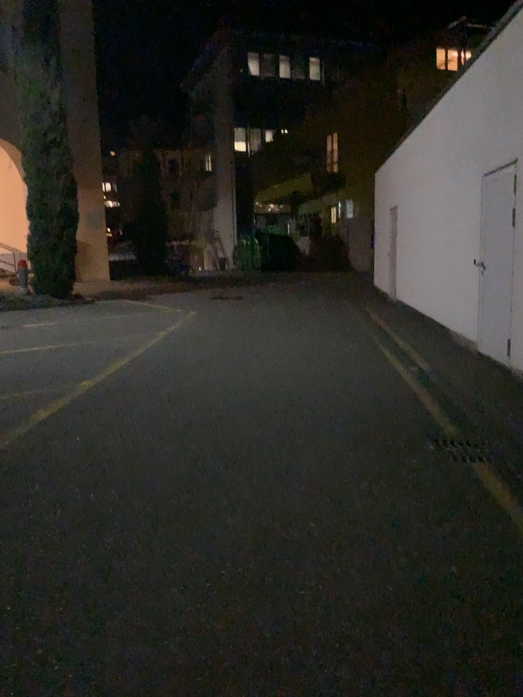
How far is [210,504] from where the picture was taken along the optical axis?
3.19m

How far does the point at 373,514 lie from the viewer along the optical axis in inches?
121

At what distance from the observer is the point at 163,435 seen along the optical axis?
13.8 ft

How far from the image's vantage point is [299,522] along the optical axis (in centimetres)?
298

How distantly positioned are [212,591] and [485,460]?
2.19 metres

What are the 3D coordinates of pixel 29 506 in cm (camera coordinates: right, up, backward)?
(-124, -89, -314)

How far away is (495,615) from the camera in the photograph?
7.43ft

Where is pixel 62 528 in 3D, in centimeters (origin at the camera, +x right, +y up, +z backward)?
(-99, -94, -291)

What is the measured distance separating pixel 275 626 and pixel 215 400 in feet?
9.17

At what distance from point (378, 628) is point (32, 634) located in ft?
4.19

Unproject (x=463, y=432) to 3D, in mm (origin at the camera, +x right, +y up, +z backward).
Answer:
(1488, -676, -4262)

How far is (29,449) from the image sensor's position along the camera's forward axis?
3.93m

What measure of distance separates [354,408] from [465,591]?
2358 millimetres

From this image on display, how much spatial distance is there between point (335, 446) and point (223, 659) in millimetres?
2167

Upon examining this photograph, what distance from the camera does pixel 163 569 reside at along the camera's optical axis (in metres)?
2.55

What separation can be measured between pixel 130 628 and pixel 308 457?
1894mm

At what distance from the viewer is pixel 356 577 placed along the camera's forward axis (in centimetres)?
250

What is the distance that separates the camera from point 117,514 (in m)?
3.05
